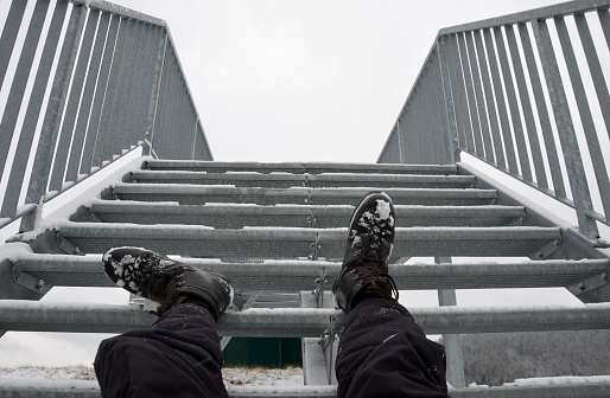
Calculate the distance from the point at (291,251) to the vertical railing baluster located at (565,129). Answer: 0.88 m
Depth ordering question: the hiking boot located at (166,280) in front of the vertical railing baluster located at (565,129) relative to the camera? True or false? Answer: True
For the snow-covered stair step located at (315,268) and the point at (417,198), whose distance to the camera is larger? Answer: The point at (417,198)
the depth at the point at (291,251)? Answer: 1.48 m
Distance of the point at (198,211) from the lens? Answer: 1.60 m
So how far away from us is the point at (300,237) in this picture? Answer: 1.43 m
